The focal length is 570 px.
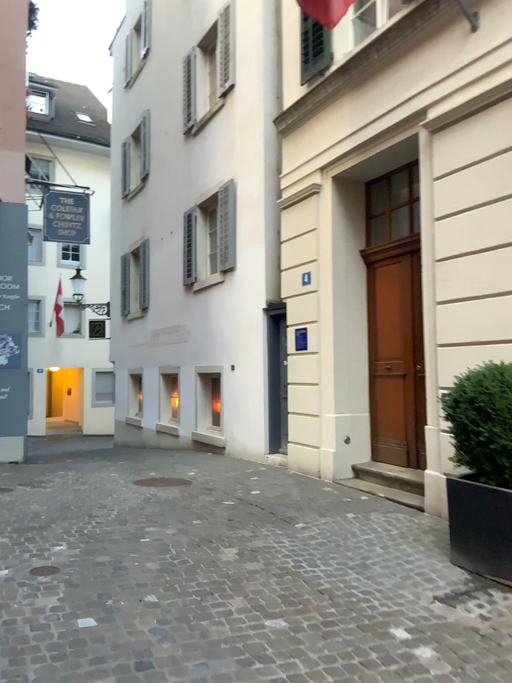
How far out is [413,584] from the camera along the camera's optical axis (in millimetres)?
3588

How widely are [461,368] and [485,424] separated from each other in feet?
3.87

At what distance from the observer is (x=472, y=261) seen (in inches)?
187

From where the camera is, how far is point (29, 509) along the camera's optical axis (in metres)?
4.97

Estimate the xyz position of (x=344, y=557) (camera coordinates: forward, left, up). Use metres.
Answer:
(4.03, -0.63, -1.59)

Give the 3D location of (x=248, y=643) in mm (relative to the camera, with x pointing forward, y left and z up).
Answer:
(2730, 33, -1484)

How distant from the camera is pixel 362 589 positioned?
11.4 feet

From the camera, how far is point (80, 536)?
13.8ft

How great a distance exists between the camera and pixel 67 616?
2875 millimetres

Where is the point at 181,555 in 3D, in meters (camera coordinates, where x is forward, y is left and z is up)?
(3.93, 0.51, -1.53)

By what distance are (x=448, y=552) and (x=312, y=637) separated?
5.64 feet

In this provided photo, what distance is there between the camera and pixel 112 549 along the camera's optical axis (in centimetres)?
394

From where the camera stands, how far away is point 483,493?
3674mm

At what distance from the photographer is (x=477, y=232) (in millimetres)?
4695
